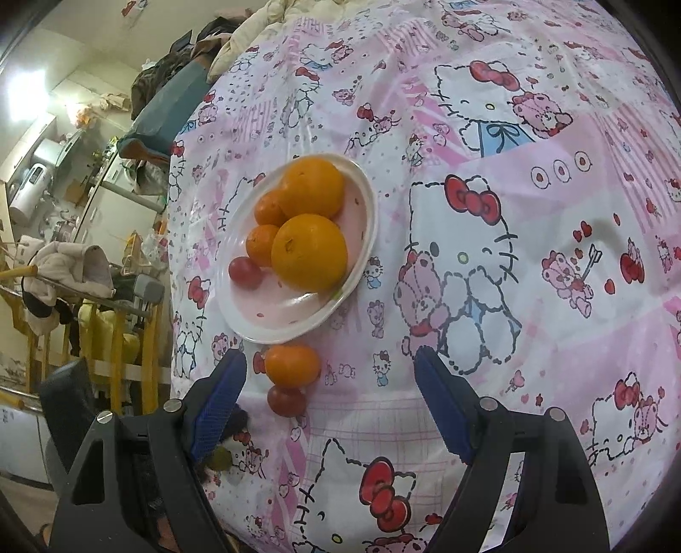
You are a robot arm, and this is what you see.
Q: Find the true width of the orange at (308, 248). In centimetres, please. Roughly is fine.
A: 6 centimetres
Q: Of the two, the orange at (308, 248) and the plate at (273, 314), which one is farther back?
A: the plate
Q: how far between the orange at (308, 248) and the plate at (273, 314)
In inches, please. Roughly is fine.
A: 4 inches
